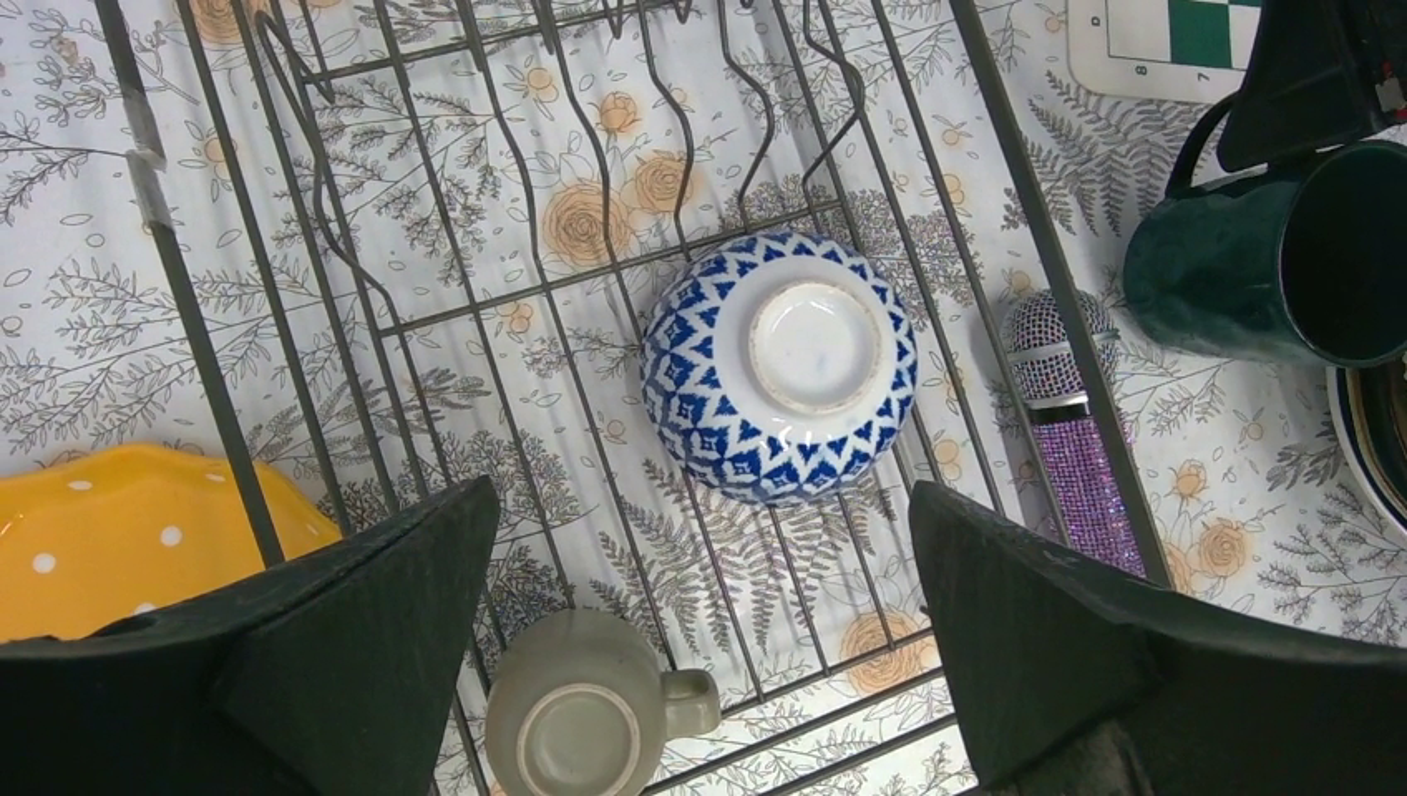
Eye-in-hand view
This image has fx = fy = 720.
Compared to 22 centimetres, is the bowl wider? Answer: no
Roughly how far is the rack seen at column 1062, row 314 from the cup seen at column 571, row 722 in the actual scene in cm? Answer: About 21.0 centimetres apart.
